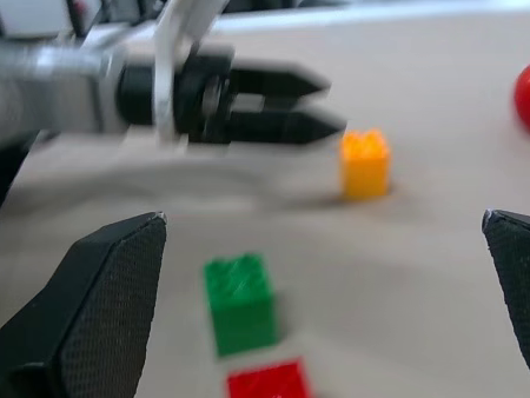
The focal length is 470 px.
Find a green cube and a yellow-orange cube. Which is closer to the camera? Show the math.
Green cube: pixel (238, 289), depth ≈ 22.2 cm
Yellow-orange cube: pixel (364, 152), depth ≈ 32.6 cm
Comparison: 22.2 < 32.6
Closer: green cube
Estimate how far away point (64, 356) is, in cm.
5.9
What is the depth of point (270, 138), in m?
0.302
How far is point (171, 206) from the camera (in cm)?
34.1
